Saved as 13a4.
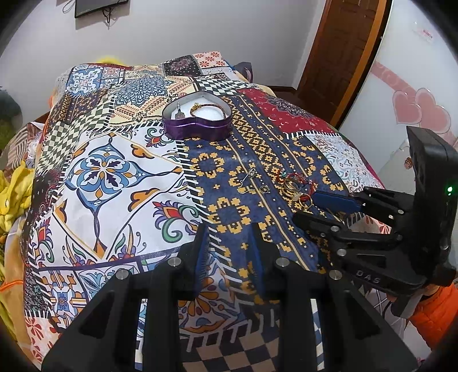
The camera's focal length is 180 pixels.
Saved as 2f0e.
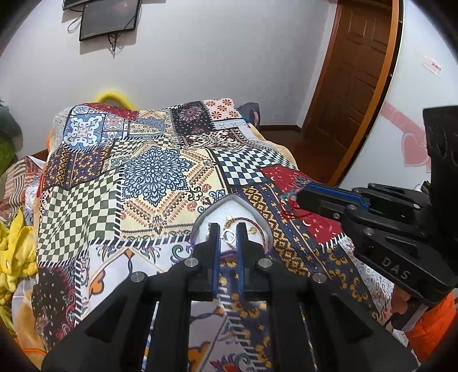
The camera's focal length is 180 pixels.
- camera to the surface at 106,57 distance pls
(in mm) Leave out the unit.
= 715
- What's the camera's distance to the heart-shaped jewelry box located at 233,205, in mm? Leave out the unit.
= 244
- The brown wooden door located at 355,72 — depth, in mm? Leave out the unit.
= 1127
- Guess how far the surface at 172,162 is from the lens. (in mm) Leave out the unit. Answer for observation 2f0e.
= 294
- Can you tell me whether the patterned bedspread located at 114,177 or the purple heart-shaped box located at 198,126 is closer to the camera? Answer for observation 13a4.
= patterned bedspread
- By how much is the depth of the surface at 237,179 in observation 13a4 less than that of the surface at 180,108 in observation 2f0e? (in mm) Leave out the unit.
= 493
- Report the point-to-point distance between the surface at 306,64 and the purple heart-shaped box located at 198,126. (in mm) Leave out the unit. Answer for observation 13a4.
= 2136
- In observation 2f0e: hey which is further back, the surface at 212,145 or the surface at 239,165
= surface at 212,145
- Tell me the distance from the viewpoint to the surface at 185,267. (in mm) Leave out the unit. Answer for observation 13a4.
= 76
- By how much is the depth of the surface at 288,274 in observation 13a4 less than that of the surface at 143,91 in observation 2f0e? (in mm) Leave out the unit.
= 972
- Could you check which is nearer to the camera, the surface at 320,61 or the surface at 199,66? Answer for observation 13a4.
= surface at 199,66
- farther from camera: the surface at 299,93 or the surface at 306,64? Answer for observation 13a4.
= surface at 299,93
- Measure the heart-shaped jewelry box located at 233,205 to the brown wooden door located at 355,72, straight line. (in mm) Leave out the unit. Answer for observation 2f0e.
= 1901
